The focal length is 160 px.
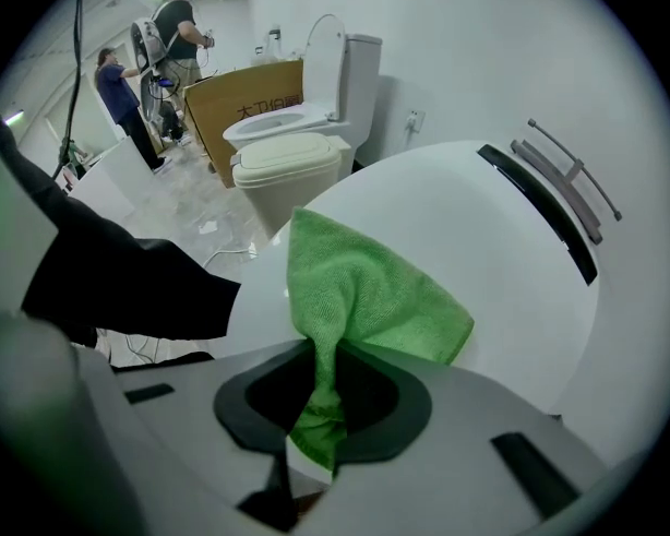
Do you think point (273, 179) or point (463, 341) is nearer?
point (463, 341)

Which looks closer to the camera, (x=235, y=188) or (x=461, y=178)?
(x=461, y=178)

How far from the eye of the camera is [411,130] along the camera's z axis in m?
0.485

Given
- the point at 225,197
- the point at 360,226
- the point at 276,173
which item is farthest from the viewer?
the point at 225,197

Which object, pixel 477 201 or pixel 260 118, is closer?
pixel 477 201

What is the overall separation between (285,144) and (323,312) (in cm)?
45.0

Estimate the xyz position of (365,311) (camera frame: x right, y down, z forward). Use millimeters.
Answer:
(21, 30, 111)

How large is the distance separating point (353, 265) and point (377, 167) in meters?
0.164

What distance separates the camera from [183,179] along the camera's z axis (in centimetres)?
98.6

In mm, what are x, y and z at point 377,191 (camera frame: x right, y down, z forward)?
(49, -88, 178)

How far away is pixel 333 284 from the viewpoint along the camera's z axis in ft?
0.359

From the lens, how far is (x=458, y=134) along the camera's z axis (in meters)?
0.349

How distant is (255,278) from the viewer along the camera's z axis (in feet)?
0.465

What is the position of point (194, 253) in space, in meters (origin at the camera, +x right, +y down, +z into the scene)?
(-0.699, -0.067, 0.666)

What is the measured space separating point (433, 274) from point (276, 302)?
136 millimetres

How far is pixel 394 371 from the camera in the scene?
6.5 centimetres

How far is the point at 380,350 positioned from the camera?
0.087 meters

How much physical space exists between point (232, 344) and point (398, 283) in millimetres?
143

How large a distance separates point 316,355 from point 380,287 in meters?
0.062

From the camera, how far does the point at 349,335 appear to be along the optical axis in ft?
0.362

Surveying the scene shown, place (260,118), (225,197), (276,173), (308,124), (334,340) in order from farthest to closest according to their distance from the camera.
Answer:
1. (225,197)
2. (260,118)
3. (308,124)
4. (276,173)
5. (334,340)

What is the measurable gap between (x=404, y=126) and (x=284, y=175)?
546 mm

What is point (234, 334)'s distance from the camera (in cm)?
12.2
